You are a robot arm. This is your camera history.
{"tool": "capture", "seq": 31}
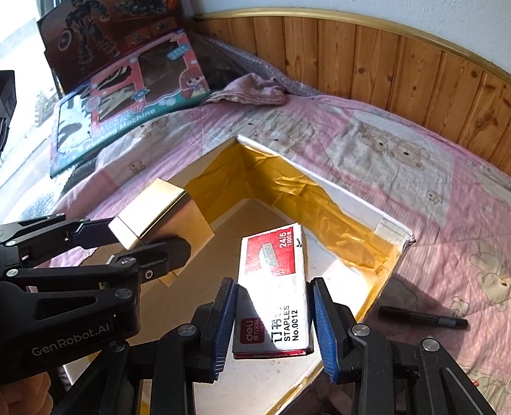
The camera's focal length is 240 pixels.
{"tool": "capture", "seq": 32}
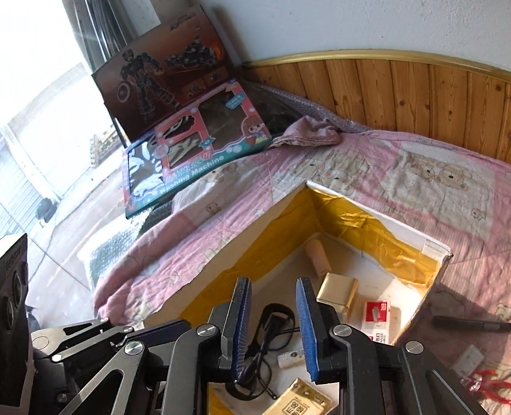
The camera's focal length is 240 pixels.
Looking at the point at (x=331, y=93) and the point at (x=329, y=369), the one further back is the point at (x=331, y=93).
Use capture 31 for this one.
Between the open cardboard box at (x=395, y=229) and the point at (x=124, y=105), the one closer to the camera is the open cardboard box at (x=395, y=229).
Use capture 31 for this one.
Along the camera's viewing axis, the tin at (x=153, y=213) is 13.6 centimetres out.
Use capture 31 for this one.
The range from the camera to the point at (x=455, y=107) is 33.4 centimetres.
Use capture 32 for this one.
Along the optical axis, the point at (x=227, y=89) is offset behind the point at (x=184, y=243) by 17.0 centimetres.
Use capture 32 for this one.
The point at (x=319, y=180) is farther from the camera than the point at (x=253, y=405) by 28.1 centimetres.
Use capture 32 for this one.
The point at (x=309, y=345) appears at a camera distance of 7.5 centimetres.
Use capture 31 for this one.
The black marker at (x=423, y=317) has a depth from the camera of 21.2 centimetres.
